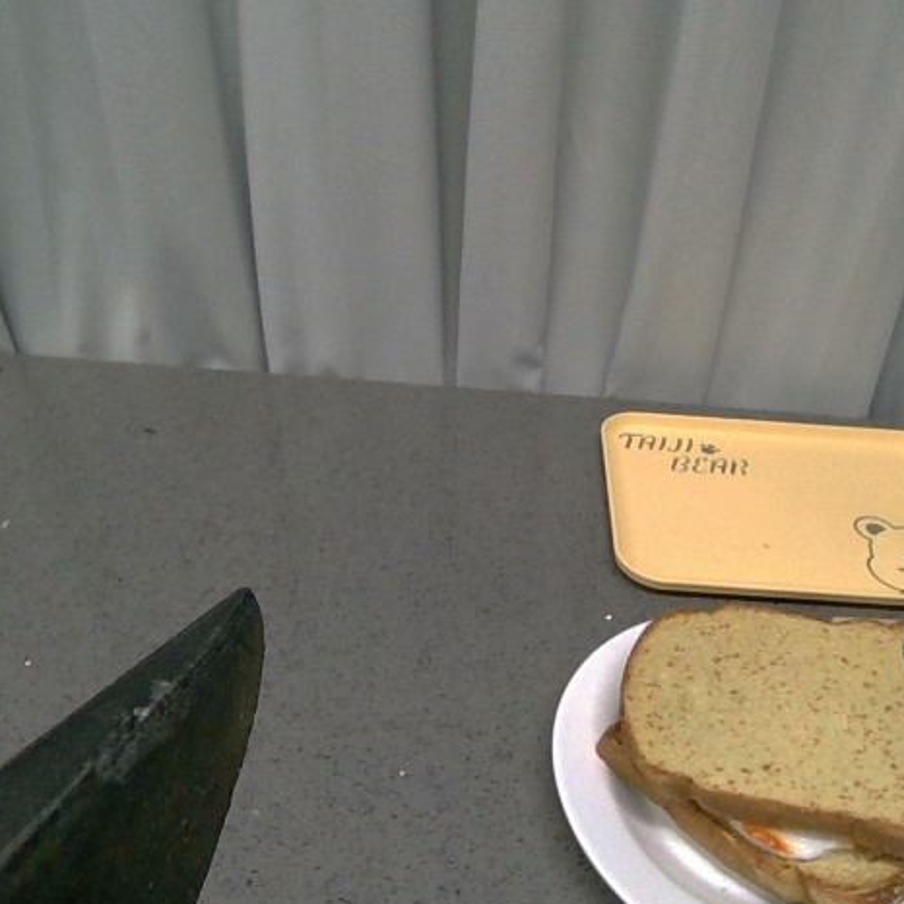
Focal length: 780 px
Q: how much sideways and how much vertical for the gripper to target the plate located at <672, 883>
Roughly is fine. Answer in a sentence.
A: 6 centimeters to the right and 25 centimeters down should do it.
